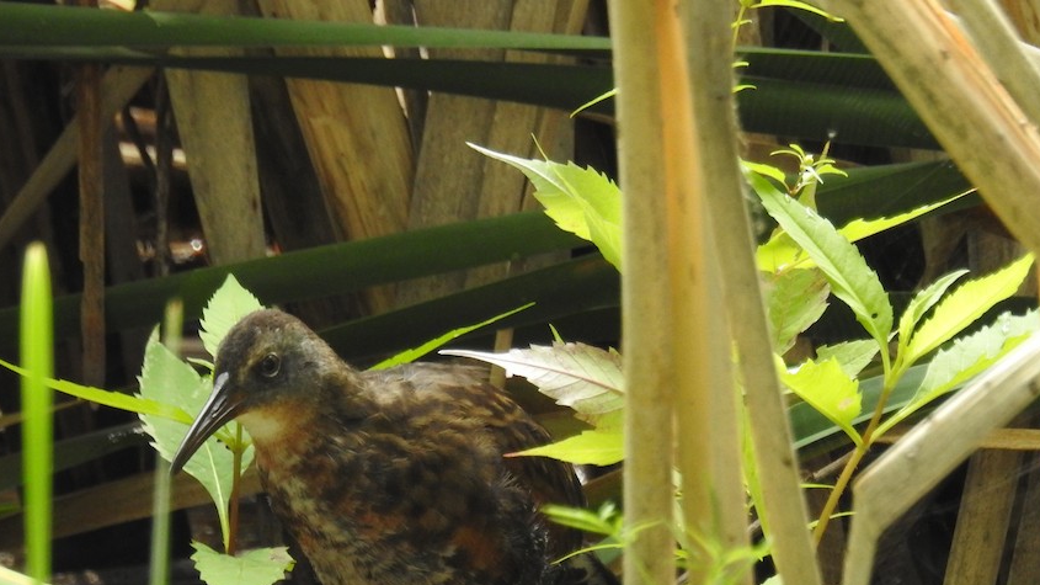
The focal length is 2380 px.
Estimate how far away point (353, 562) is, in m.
0.779
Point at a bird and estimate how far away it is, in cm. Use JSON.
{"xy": [401, 493], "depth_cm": 78.3}
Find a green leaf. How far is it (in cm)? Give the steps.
Position in the image: (180, 419)
Edges: (147, 342), (225, 535)
Apparent span = sqrt((225 - 147)**2 + (535 - 342)**2) = 208 px
Actual span ~ 5.9 cm
Depth = focal length * actual span / apparent span = 2380 * 5.9 / 208 = 67.5 cm
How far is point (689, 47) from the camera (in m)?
0.428
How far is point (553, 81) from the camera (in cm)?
71.5
